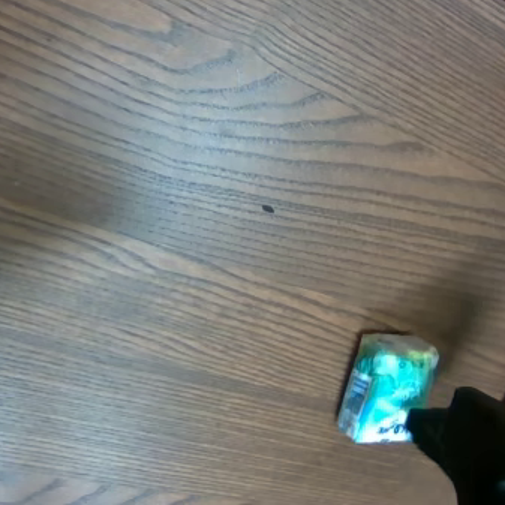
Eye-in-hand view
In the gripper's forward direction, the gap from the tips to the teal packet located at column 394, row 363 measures 183 mm.
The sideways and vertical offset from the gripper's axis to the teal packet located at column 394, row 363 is 124 mm right and 146 mm down.
